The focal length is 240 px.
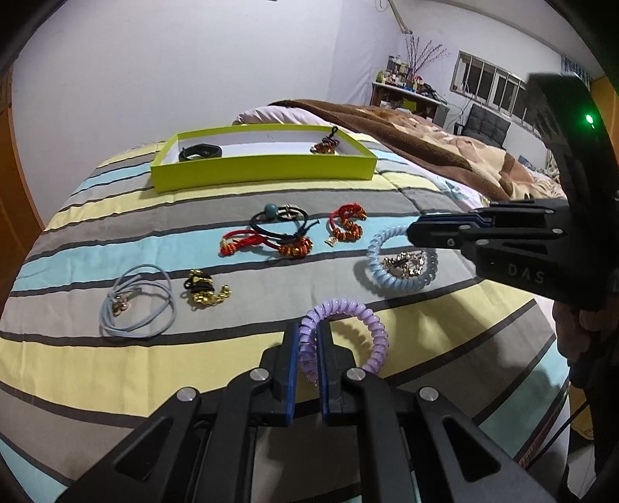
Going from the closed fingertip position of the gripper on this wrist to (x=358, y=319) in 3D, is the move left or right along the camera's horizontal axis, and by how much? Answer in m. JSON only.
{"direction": "right", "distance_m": 0.034}

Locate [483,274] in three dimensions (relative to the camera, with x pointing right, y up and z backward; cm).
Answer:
(8.7, -0.4, -9.3)

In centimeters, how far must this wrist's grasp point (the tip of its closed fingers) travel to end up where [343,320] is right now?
2.8

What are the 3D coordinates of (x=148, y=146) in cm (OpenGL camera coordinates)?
(-30.8, 23.3, -34.6)

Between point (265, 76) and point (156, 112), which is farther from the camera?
point (265, 76)

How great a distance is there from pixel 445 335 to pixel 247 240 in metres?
0.163

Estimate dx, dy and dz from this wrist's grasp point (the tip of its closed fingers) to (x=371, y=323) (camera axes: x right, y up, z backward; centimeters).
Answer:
(3.8, 0.2, 0.0)

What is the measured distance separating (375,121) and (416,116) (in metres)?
1.077

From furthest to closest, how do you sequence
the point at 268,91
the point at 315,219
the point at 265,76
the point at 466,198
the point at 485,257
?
the point at 268,91
the point at 265,76
the point at 466,198
the point at 315,219
the point at 485,257

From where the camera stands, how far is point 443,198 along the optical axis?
29.1cm

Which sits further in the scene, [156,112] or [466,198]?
[156,112]

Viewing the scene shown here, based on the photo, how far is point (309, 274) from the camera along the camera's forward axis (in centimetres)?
17.0

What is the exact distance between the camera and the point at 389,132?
0.610 meters

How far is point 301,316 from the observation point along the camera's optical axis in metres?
0.145

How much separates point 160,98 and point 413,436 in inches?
54.03

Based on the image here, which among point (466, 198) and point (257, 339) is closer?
point (257, 339)

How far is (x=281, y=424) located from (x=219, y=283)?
11.2 centimetres

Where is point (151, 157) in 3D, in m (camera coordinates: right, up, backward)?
(-0.260, 0.183, -0.308)

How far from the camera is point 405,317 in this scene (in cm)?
15.2

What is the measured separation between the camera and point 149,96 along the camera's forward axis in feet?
2.418

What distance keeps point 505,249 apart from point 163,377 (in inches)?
7.28

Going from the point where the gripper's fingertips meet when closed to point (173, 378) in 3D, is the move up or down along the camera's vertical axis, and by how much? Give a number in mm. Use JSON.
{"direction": "down", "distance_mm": 27}

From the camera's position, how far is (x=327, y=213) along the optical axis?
227mm

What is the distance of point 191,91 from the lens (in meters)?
0.885

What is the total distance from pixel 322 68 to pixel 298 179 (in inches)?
68.89

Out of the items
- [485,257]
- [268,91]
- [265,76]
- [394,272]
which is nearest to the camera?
[485,257]

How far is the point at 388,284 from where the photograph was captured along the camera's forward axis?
0.531 ft
